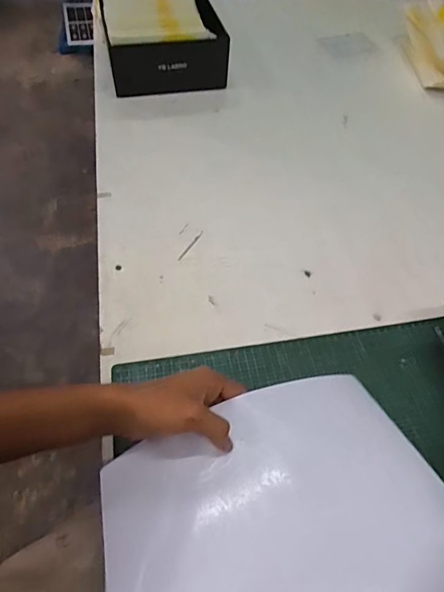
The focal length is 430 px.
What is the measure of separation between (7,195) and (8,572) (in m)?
1.427

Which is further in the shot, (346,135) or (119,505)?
(346,135)

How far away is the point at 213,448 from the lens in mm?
415

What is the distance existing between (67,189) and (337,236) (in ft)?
4.141

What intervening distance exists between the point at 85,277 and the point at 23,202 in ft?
1.254

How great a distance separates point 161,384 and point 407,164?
0.609 meters

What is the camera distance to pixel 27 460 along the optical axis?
1.191 m

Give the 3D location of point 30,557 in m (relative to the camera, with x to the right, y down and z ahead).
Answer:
(-0.220, 0.298, 0.518)

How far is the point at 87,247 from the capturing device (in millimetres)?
1486

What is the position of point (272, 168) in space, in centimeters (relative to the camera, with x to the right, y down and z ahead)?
(8.7, -22.2, 72.1)

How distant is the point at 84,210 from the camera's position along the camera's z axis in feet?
5.093

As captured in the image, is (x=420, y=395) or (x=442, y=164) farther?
(x=442, y=164)

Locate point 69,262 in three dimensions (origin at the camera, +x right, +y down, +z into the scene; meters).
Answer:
(-0.542, -0.122, 1.512)

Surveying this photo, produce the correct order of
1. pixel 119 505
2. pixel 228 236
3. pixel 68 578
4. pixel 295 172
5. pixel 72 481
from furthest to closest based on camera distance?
pixel 72 481 → pixel 295 172 → pixel 228 236 → pixel 68 578 → pixel 119 505

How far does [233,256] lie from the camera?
0.618 meters

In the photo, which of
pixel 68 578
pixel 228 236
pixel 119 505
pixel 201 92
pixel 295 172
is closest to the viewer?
pixel 119 505

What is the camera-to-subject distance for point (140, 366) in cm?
51.7

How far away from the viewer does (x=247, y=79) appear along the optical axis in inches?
33.05

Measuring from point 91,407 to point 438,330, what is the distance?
435 mm

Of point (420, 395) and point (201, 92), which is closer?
point (420, 395)

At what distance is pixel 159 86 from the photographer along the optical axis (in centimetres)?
79.7

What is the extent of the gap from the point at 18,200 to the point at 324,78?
48.74 inches

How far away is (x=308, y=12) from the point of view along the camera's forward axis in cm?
92.3
